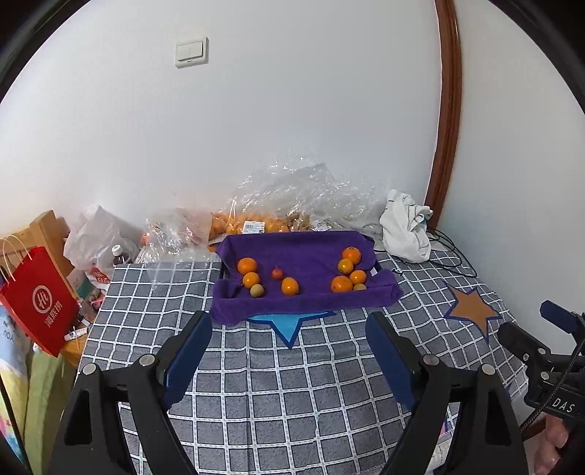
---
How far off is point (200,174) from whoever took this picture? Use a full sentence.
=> Relative to the camera, point (200,174) sits at a depth of 579 millimeters.
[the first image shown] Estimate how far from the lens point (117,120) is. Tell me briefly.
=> The camera sees point (117,120) at a depth of 422 millimeters.
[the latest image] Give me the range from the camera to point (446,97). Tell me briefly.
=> Point (446,97) has a depth from the camera of 471 millimeters.
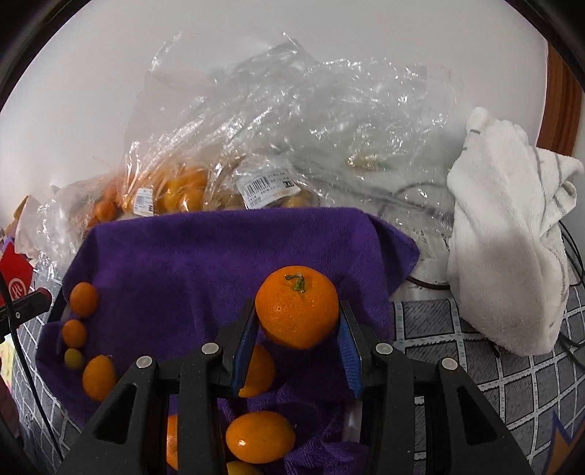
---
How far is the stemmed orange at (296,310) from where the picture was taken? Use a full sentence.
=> The stemmed orange at (296,310) appears at a camera distance of 96 millimeters.
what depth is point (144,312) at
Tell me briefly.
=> The camera depth at point (144,312) is 160 millimeters.
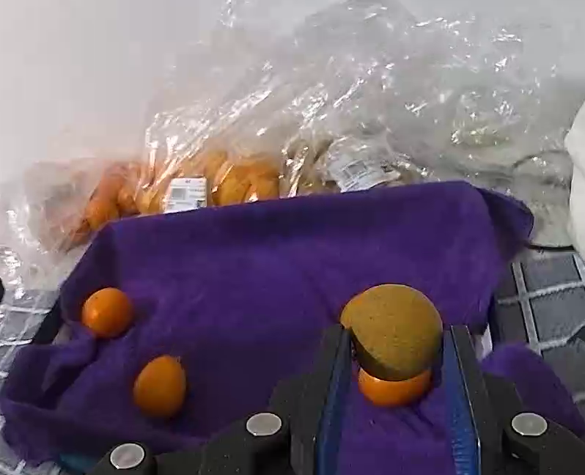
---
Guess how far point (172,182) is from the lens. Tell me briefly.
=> The camera's distance to point (172,182) comes out to 458 millimeters.
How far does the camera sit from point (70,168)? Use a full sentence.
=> Judging by eye, point (70,168) is 493 millimeters from the camera.
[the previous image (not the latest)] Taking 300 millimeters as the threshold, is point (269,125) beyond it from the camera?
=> no
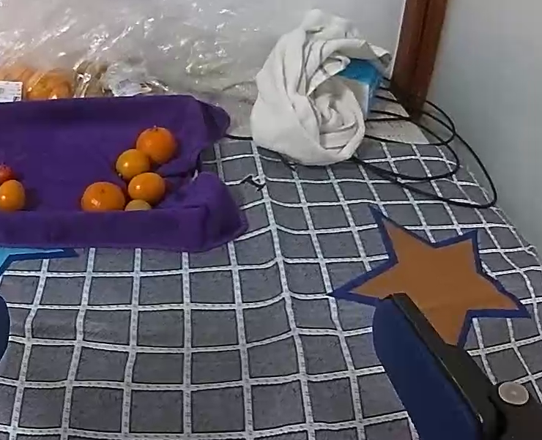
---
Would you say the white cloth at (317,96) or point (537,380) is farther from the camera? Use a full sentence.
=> Comparing point (537,380) and the white cloth at (317,96), the more distant object is the white cloth at (317,96).
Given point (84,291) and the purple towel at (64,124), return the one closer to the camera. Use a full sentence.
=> When point (84,291) and the purple towel at (64,124) are compared by distance to the camera, the closer is point (84,291).
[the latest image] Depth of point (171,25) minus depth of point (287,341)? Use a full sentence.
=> The difference in camera distance, point (171,25) minus point (287,341), is 228 millimeters.
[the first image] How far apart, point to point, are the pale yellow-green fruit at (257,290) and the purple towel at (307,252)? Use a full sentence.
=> Between the pale yellow-green fruit at (257,290) and the purple towel at (307,252), the distance is 178 millimeters.
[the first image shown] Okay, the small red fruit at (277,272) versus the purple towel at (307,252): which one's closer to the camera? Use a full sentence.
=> Comparing how far the small red fruit at (277,272) and the purple towel at (307,252) are from the camera, the nearer is the small red fruit.
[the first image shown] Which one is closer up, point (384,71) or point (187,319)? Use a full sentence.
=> Looking at point (384,71) and point (187,319), what sits nearer the lens is point (187,319).
